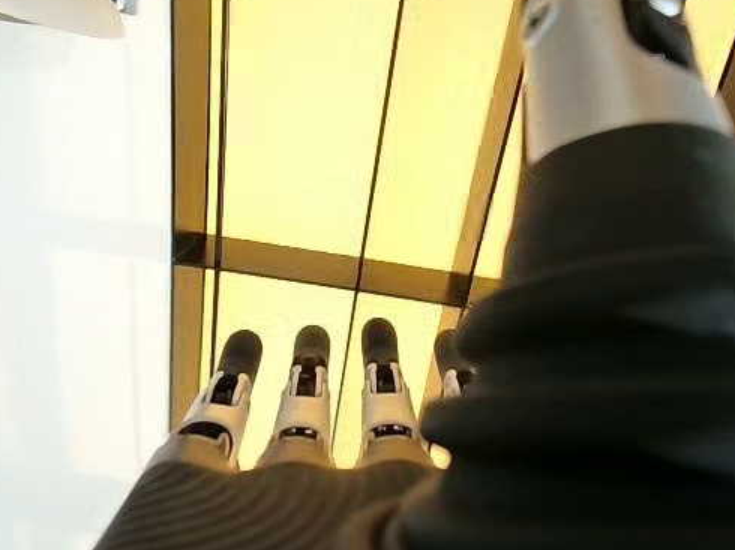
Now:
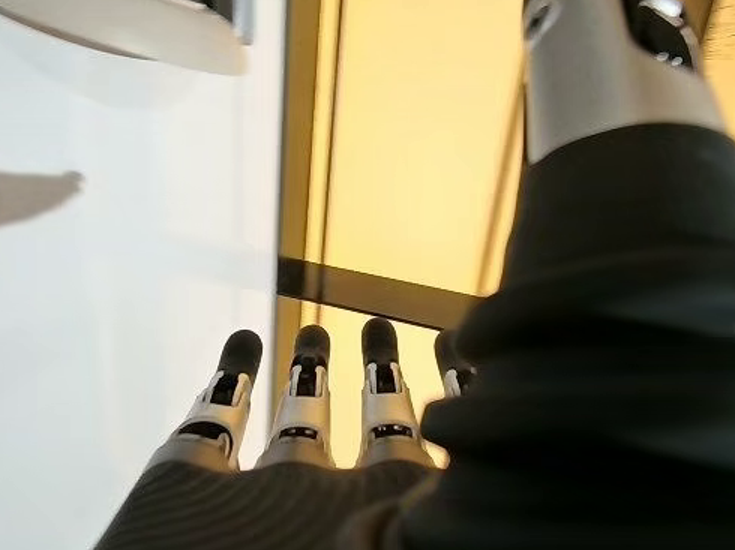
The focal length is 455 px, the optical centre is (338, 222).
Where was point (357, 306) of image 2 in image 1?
[256, 271]
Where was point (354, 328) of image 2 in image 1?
[252, 293]
